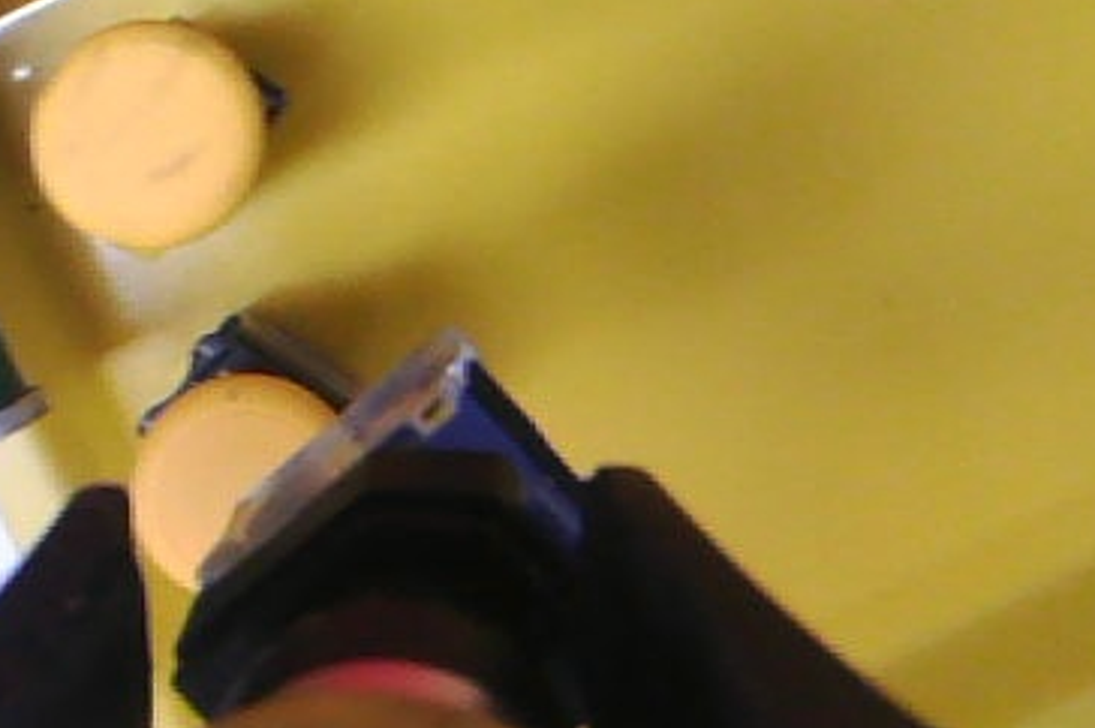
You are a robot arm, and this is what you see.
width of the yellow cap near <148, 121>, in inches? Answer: 1.5
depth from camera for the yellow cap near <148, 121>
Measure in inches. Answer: 9.6
